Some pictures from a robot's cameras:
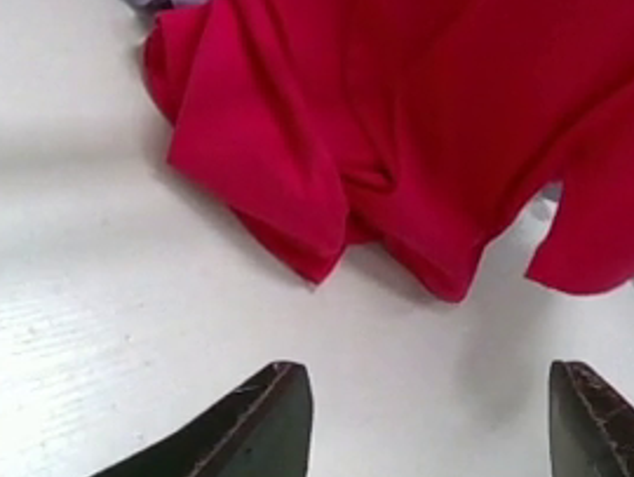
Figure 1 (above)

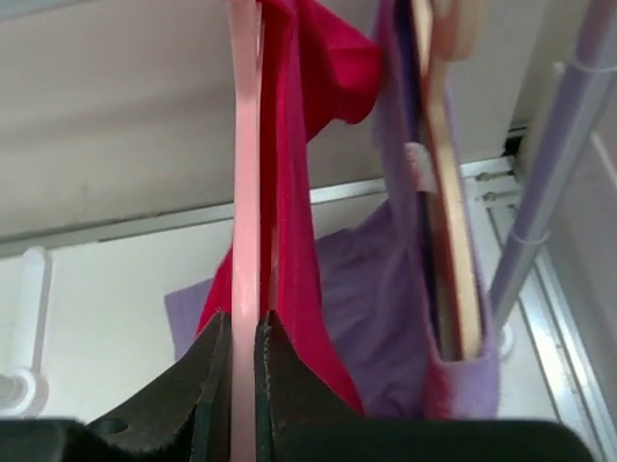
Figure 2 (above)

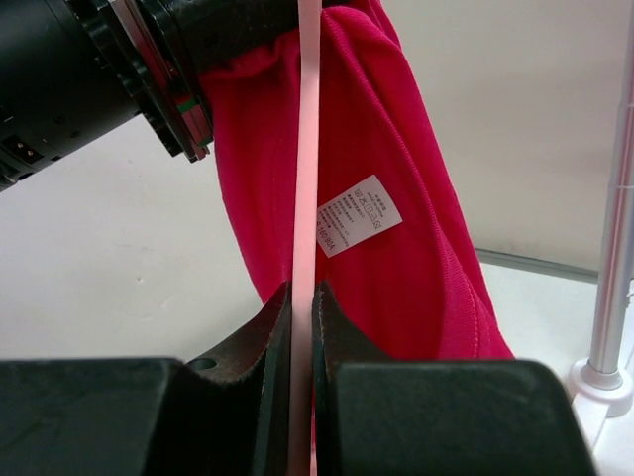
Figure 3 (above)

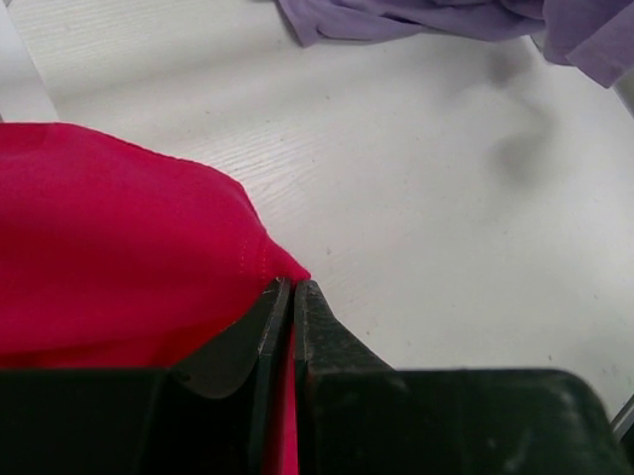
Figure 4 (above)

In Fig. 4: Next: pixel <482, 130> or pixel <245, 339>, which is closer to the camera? pixel <245, 339>
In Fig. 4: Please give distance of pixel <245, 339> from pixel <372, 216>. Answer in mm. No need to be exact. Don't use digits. two hundred seventy-nine millimetres
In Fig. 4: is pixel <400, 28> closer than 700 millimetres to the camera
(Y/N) Y
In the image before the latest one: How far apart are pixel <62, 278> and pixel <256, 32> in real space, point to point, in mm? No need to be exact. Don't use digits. five hundred seventy-three millimetres
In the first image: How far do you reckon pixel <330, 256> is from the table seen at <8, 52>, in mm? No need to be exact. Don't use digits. one hundred ninety-seven millimetres
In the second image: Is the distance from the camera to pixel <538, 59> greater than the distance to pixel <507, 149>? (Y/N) N
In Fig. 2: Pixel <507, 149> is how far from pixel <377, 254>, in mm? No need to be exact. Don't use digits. two hundred forty-two millimetres
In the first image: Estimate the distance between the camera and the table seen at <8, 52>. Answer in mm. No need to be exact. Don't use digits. five hundred millimetres
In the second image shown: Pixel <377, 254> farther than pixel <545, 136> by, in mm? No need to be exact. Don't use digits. three hundred sixty-two millimetres
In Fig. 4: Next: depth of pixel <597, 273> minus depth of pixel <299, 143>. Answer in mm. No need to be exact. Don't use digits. eighty-six millimetres
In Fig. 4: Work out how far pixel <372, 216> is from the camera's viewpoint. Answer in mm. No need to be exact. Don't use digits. three hundred sixty-five millimetres
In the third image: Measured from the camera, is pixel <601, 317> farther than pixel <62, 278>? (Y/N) N
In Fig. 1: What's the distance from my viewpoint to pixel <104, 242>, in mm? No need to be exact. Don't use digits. four hundred seventy-two millimetres
